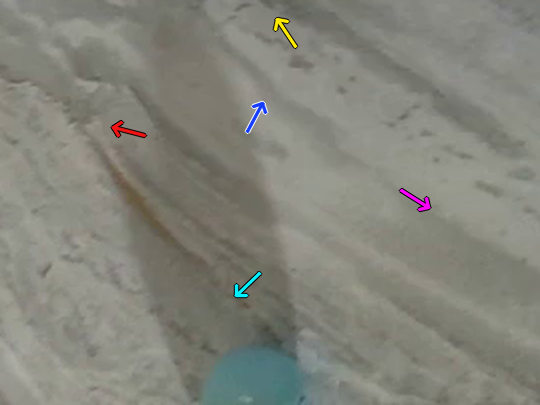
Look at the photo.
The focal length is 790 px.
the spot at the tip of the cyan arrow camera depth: 4.5 inches.
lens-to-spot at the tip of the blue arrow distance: 4.1 inches.
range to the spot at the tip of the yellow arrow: 4.0 inches.
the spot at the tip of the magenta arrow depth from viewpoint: 3.9 inches.
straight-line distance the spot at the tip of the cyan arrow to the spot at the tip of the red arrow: 1.2 inches.
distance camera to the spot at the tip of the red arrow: 4.6 inches.
